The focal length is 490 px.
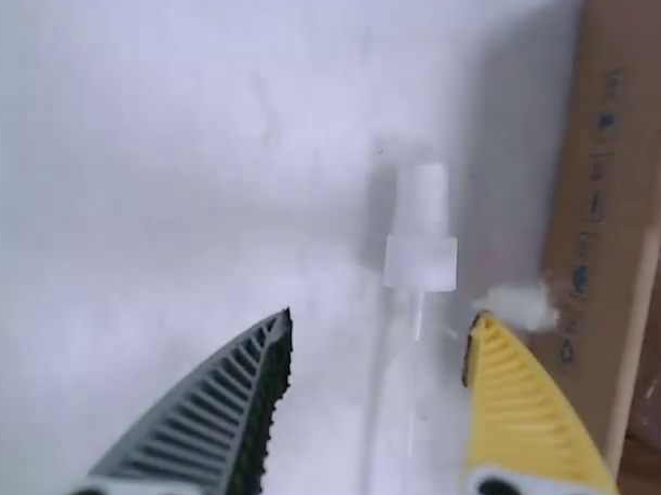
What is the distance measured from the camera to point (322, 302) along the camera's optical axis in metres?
0.164

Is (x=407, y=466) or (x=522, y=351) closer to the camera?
(x=522, y=351)

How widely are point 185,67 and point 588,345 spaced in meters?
0.143

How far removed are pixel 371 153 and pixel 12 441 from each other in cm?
15.9

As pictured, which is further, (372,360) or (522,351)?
(372,360)

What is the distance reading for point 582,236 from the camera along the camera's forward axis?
14.4 cm

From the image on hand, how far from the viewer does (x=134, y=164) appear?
0.513 ft

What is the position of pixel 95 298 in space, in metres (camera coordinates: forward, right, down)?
(0.163, -0.079, 0.017)

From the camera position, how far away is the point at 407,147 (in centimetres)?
15.7

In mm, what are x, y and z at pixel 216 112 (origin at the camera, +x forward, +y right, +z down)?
(154, -36, -43)

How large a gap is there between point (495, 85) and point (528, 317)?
0.076 m

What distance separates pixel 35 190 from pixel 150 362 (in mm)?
68

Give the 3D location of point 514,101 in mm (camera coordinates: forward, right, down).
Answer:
(157, 58, -46)

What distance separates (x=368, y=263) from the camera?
0.532 ft

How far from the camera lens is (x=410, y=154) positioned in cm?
15.7

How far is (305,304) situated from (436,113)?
0.075m

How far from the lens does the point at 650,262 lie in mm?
120

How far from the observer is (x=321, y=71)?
0.502ft

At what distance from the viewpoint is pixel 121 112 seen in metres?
0.154

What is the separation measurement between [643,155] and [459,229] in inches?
2.14

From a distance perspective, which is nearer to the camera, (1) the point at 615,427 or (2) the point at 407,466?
(1) the point at 615,427
